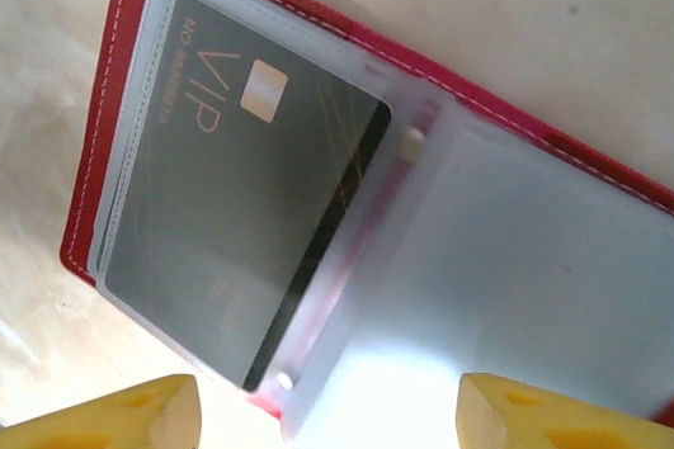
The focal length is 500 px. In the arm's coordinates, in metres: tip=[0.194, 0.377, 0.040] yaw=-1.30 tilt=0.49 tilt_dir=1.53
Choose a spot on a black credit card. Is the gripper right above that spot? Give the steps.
Black credit card: pixel (258, 143)
Where the gripper would land: (375, 335)
Gap right in the image ≈ -0.027 m
Gap up in the image ≈ 0.043 m
Image right, in the arm's axes = (cos(yaw), sin(yaw)) = (cos(-1.30), sin(-1.30)) = (0.267, -0.964)
Image up, in the arm's axes = (-sin(yaw), cos(yaw)) = (0.964, 0.267)
Move = gap right × image right + gap up × image up = -0.027 × (0.267, -0.964) + 0.043 × (0.964, 0.267) = (0.034, 0.038) m
New position = tip + move = (0.194, 0.377) + (0.034, 0.038) = (0.228, 0.415) m
Distance to move = √(0.034² + 0.038²) = 0.051 m
Lined up (within 0.02 m)? 0.051 ≥ 0.02, so no
